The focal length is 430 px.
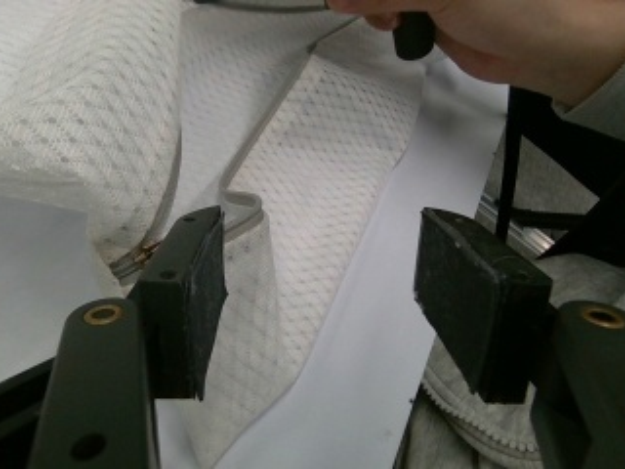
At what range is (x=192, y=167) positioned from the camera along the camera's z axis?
20.4 cm

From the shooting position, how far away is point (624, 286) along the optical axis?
0.272 m

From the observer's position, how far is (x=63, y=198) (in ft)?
0.404

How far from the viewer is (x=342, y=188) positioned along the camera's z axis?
0.783ft

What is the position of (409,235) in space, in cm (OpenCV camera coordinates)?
(5.4, 0.1, 24.3)

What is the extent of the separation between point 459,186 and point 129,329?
0.253 m

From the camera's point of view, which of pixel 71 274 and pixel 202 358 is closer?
pixel 202 358

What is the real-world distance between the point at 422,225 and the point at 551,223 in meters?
1.293

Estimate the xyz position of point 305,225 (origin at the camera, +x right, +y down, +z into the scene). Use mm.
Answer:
(-4, -4, 217)

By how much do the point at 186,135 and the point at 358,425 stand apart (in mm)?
158

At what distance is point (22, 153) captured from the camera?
0.401 feet

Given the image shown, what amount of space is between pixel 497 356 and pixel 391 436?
12.7 cm

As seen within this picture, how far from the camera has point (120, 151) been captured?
0.132 meters

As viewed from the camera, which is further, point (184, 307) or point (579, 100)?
point (579, 100)

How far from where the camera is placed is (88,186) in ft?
0.415

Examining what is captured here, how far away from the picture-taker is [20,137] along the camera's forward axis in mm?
122

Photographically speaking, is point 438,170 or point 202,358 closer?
point 202,358
